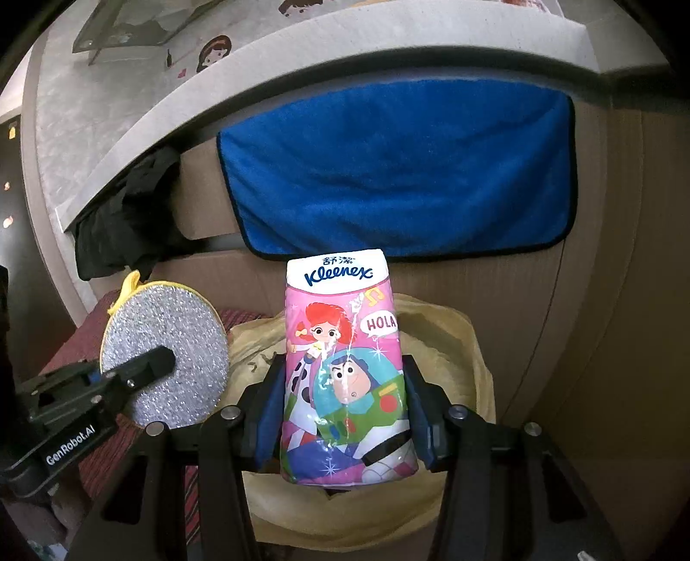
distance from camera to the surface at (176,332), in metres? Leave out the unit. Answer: 0.151
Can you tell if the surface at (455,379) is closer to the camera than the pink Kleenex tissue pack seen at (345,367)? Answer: No
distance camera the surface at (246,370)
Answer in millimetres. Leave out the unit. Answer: 265
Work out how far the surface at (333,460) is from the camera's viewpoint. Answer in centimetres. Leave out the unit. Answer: 8.3
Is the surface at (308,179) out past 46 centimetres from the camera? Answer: No
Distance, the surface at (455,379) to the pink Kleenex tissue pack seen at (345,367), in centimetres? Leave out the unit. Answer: 14.2
